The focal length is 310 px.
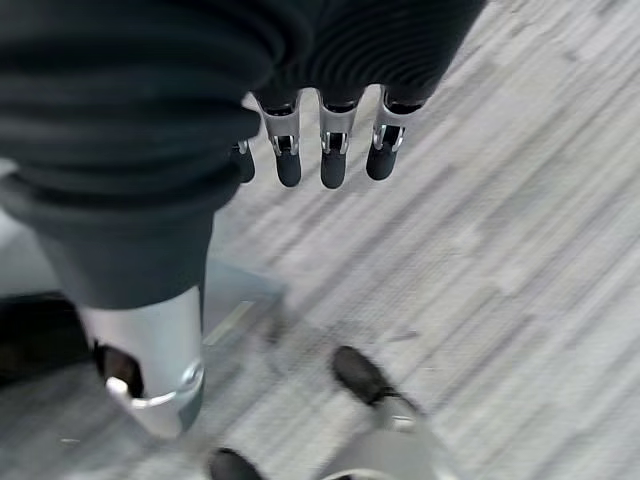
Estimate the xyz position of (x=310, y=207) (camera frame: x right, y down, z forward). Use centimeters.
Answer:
(1.2, -9.6, 63.5)

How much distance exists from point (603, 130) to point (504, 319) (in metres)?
0.423

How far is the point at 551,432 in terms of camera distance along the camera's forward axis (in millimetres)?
528

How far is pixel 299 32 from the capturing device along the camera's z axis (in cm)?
6.1

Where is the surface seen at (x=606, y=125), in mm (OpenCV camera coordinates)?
(586, -252, 605)

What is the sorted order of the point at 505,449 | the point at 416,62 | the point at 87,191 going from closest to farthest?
1. the point at 87,191
2. the point at 416,62
3. the point at 505,449

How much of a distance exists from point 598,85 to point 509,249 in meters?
0.391

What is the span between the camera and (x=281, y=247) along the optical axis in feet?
2.065

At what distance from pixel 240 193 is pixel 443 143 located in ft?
1.384

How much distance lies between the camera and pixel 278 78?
0.078 meters

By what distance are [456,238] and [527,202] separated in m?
0.151

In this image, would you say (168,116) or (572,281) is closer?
(168,116)

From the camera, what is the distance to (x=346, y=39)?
0.069 metres

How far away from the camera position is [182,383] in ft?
0.233

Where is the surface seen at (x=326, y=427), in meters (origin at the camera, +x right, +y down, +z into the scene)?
(0.039, 0.307, 0.562)

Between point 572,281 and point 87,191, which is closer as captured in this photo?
point 87,191

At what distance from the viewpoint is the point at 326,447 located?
1.826ft

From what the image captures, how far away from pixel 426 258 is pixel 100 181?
1.980ft

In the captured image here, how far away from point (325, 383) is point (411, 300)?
21.9 cm

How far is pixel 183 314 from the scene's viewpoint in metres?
0.064

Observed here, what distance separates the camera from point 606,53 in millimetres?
627

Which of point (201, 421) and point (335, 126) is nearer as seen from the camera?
point (335, 126)

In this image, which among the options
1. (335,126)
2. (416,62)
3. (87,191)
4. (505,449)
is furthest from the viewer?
(505,449)
